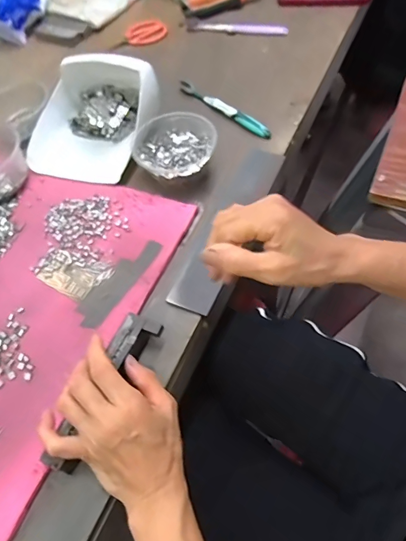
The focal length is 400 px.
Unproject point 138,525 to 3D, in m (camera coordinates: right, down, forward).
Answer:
(-0.051, 0.204, 0.322)

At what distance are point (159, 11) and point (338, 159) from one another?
852mm

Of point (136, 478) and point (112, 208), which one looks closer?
point (136, 478)

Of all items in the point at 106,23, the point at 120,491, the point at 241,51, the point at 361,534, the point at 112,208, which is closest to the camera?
the point at 120,491

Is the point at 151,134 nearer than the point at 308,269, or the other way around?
the point at 308,269

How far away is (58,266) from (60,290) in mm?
31

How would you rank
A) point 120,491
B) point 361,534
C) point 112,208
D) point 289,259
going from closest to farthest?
point 289,259, point 120,491, point 361,534, point 112,208

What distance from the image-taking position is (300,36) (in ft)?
2.247

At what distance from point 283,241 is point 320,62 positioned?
49.5cm

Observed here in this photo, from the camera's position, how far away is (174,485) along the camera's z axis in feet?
1.085

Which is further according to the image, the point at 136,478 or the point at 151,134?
the point at 151,134

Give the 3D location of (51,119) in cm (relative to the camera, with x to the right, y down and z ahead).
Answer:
(-21.9, -21.8, 57.8)

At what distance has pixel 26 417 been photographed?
14.97 inches

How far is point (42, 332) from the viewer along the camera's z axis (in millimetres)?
426

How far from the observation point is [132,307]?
430 mm

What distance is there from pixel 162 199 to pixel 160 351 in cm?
19.5

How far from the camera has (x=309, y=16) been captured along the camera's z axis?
70.3 centimetres

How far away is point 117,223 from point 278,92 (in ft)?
1.063

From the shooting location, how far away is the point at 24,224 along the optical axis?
1.650 feet

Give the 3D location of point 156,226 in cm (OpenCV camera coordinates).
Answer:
(-5.5, -5.3, 47.8)

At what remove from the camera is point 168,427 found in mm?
350

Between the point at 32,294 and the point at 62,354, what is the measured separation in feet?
0.275

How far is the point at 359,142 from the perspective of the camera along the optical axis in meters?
1.401
